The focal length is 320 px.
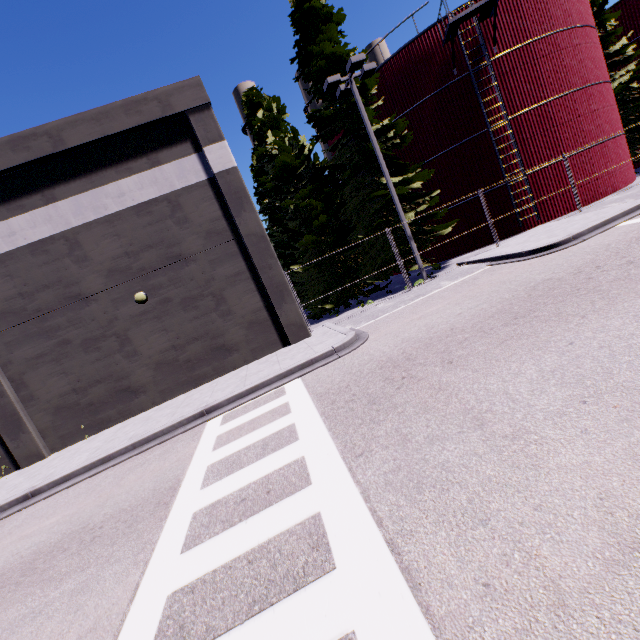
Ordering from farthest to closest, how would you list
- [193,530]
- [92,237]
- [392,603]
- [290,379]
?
[92,237] → [290,379] → [193,530] → [392,603]

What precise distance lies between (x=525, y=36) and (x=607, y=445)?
2255 cm

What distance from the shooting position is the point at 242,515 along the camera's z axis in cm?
436

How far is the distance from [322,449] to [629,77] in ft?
113

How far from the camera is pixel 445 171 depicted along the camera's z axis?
19.1 meters

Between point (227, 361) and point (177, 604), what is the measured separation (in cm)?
1030

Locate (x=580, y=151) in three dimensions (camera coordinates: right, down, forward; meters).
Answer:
(14.39, -9.31, 17.67)

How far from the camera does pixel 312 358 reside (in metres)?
9.94

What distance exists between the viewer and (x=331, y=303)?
59.1 ft

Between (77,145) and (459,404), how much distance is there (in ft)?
48.8

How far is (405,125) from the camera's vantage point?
17.3 metres

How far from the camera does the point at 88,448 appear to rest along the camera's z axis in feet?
35.3

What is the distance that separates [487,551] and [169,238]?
13.4m

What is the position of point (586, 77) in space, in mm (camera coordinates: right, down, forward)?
(14678, -13356, 17625)

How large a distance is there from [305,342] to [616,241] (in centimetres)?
1044

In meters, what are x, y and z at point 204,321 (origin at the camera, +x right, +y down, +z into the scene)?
(-4.71, 0.06, 13.05)

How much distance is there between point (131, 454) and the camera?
347 inches

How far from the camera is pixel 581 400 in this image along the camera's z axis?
3.79 m

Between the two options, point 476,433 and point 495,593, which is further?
point 476,433

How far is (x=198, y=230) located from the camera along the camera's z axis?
1278cm

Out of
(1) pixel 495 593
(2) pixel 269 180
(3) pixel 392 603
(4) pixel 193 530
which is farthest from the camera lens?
(2) pixel 269 180

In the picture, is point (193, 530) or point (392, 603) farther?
point (193, 530)

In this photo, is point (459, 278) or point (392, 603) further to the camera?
point (459, 278)
